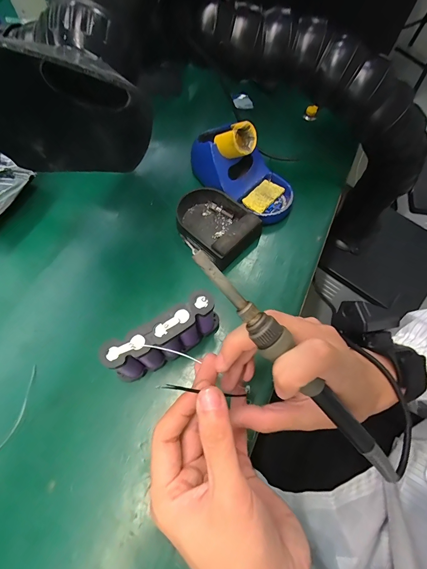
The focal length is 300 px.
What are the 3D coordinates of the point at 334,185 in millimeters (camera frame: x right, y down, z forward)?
(172, -141, 431)

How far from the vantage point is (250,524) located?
16.8 centimetres

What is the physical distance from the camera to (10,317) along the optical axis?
365mm

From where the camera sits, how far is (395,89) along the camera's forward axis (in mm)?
363

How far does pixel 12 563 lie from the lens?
0.26 metres

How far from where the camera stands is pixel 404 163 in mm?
450

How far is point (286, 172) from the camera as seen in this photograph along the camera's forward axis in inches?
16.27

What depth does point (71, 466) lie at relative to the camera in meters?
0.29

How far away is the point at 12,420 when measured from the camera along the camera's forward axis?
30.5cm

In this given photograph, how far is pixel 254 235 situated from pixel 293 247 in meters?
0.06

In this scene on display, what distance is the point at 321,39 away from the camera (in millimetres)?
340

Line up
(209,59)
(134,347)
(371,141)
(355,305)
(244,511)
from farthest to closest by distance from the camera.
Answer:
(371,141), (209,59), (355,305), (134,347), (244,511)

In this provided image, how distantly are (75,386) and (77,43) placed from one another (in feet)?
0.98

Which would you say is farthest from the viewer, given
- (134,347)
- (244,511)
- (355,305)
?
(355,305)

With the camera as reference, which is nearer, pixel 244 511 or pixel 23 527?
pixel 244 511

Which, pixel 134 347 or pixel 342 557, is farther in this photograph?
pixel 342 557

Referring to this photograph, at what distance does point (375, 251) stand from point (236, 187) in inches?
19.09

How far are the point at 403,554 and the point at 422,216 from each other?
0.78 metres

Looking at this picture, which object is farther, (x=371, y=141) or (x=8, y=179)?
(x=371, y=141)

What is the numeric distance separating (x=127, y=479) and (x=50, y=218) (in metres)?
0.34

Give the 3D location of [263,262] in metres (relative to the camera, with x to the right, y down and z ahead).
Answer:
(0.064, -0.028, 0.381)

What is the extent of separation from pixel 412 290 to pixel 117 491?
71.6 centimetres

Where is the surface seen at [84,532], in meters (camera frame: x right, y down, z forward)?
(-0.114, 0.220, 0.268)
